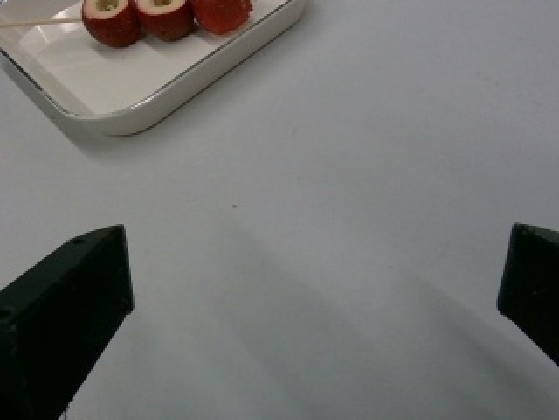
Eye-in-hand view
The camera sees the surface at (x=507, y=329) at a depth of 4.4 in.
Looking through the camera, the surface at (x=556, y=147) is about 5.6 in away.
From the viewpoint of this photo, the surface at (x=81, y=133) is 7.1 in away.
